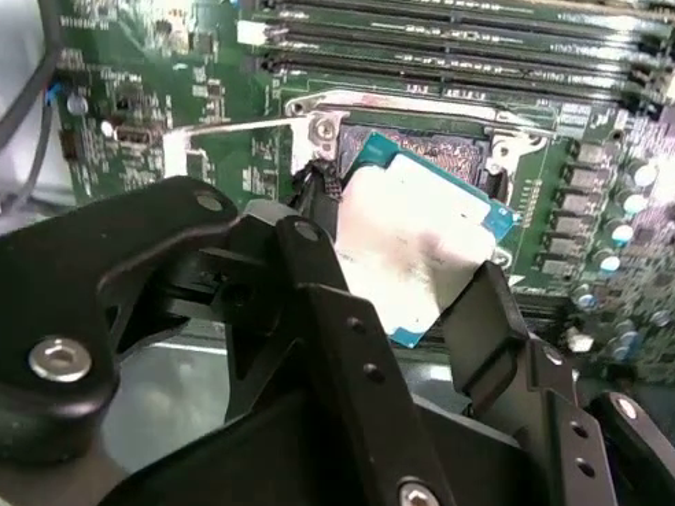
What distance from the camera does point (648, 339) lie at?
10.09 inches

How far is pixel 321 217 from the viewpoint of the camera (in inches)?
5.16

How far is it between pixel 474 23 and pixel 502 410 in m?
0.142

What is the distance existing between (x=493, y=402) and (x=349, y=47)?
0.140 meters

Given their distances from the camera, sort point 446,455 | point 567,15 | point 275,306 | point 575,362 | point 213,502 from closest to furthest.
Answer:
point 213,502, point 446,455, point 275,306, point 567,15, point 575,362

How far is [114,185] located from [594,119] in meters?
0.200

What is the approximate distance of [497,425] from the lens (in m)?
0.110

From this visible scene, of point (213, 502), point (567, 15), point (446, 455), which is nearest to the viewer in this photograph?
point (213, 502)

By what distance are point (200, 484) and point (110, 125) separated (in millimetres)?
186

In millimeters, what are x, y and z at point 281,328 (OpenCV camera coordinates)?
(-10, 14, 99)

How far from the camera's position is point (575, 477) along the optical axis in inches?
3.17

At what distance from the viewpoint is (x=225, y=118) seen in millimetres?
222

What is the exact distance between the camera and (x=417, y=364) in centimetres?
27.2

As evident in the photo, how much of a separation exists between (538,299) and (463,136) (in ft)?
0.288

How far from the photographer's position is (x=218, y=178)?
0.235m

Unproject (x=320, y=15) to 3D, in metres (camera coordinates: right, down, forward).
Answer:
(-0.006, -0.084, 0.196)

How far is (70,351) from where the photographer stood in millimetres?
65

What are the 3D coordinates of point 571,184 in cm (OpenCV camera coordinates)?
(9.4, -2.7, 21.5)

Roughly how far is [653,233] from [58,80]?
0.252 metres

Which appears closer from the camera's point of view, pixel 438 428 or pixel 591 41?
pixel 438 428

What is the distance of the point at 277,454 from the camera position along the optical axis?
6.9cm
